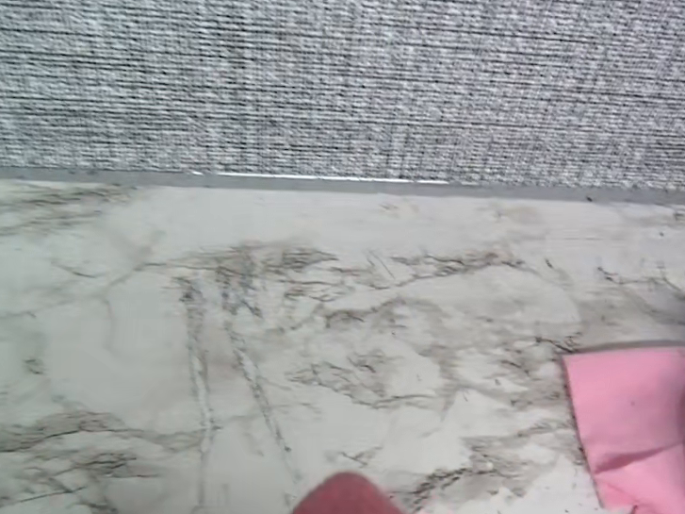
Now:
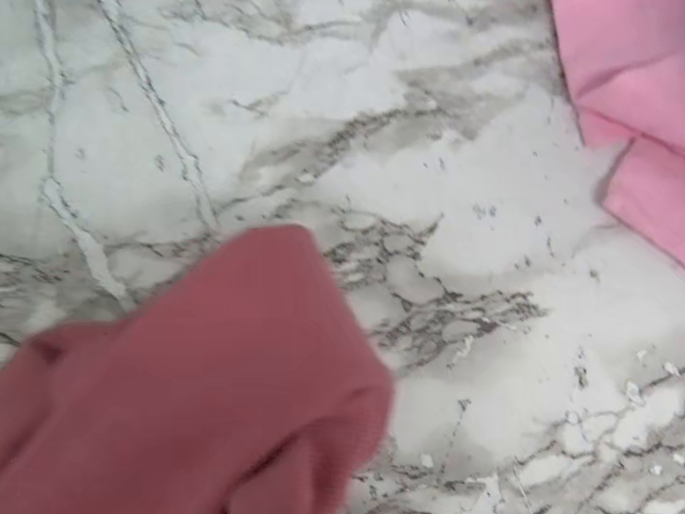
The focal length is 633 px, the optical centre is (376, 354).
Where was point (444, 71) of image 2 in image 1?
[496, 439]
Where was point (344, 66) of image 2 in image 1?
[423, 430]
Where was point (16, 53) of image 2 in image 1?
[176, 400]
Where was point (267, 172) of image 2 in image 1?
hidden
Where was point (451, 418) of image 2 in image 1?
out of view
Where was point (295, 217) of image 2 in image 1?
out of view
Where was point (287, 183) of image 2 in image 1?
out of view
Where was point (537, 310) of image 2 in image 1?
out of view
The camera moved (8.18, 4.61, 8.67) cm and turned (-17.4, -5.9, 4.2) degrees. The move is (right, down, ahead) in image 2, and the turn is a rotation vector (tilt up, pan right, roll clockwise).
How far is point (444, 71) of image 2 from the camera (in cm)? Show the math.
Same point in image 1: (496, 439)
Lens distortion: small, but non-square pixels can throw off triangulation
Depth by eye ≈ 28.9 cm
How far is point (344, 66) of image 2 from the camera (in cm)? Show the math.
Same point in image 1: (423, 430)
Lens distortion: small, but non-square pixels can throw off triangulation
Depth by eye ≈ 28.9 cm
